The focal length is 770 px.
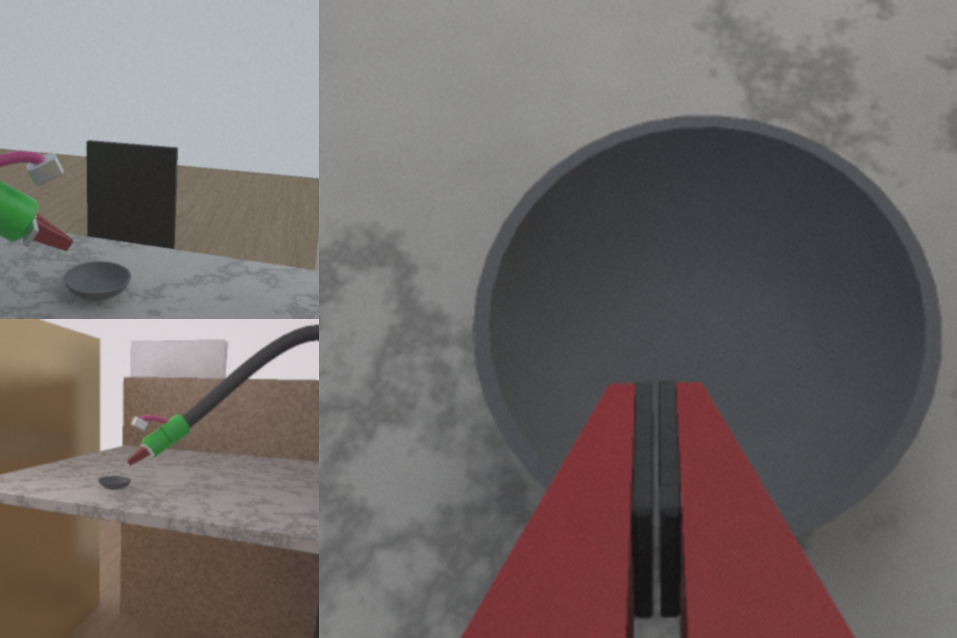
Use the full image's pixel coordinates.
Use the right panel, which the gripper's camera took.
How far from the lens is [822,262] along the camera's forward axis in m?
0.16

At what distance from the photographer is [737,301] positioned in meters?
0.16

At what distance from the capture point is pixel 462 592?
0.15 m

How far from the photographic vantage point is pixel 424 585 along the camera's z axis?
0.491ft

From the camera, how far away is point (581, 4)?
0.662 feet

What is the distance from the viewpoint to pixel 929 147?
18.0 centimetres

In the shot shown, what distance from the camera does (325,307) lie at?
172mm

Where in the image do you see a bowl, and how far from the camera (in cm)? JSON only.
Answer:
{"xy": [718, 303], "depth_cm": 16.4}

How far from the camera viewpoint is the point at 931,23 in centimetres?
19.4
